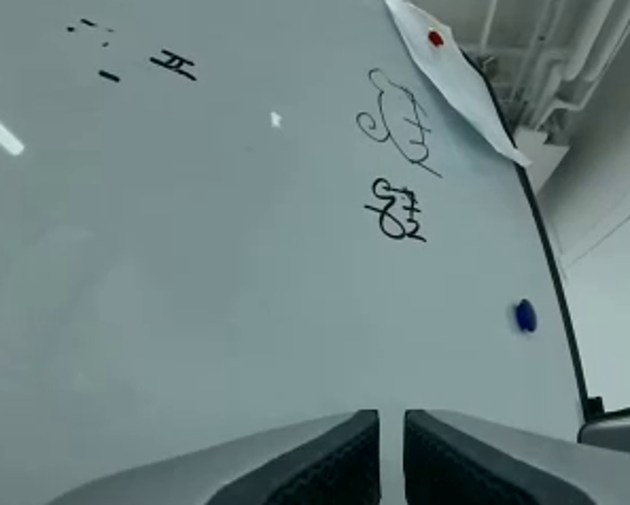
Q: What's the camera's distance to the point at (223, 200)?
A: The depth is 134 millimeters.
Q: How far does the point at (109, 83) lie from the point of view of this shot?
A: About 123 millimeters.
Q: If you stretched a string from the point at (206, 35) straight to the point at (109, 83), how long would it be?
A: Around 69 millimeters, point to point.
Q: Which of the point at (327, 406) and the point at (531, 378) is at the greater distance from the camera?
A: The point at (531, 378), I'd say.
Q: I want the one farther from the camera, the point at (206, 35) or the point at (340, 472).
A: That's the point at (206, 35).
Q: Report the depth value at the point at (179, 170).
A: I'd say 128 millimeters.
Q: Work out how far the point at (340, 472) is from the point at (327, 406).
A: Best guess: 41 millimeters.
